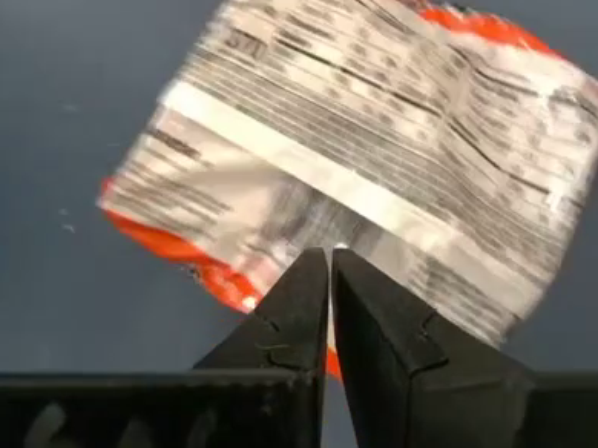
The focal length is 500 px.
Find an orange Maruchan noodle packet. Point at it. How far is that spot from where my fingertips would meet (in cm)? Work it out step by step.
Where the fingertips would meet: pixel (329, 269), depth ≈ 11.0 cm
Orange Maruchan noodle packet: pixel (387, 149), depth ≈ 12.1 cm
Ahead = object depth − fingertip depth = 12.1 − 11.0 = 1.1 cm
Right of the fingertips ≈ 1.5 cm
Down from the fingertips ≈ -2.7 cm
Total distance = √(ahead² + right² + down²) = √(1.1² + 1.5² + (-2.7)²) = 3.3 cm
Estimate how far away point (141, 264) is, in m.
0.18
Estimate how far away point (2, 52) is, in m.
0.20
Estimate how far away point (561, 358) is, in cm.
14.4
